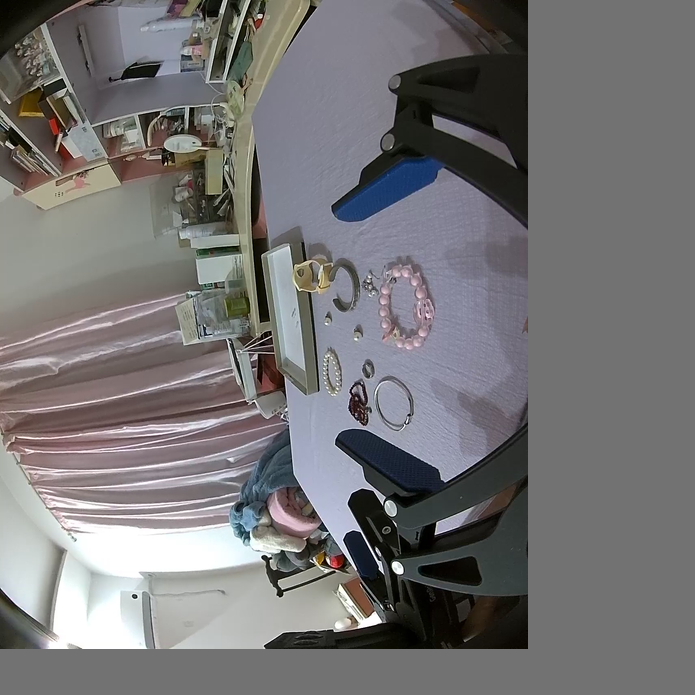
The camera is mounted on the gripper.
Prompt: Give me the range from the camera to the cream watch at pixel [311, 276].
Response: 42.5 centimeters

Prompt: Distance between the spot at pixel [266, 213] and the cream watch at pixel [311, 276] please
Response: 26.5 centimeters

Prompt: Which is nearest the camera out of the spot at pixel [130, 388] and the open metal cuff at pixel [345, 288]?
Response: the open metal cuff at pixel [345, 288]

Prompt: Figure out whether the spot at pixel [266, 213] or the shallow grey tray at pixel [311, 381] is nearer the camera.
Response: the shallow grey tray at pixel [311, 381]

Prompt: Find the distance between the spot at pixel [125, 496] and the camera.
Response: 121.7 centimeters

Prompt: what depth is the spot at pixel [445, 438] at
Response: 18.9 centimeters

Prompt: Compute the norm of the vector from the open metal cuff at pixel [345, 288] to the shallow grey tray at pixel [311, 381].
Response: 21.0 centimeters

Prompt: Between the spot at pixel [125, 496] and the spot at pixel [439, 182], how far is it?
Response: 200.4 centimeters

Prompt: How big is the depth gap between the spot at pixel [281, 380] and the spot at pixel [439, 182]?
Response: 84.9 centimeters

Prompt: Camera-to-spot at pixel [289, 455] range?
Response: 121.6 centimeters

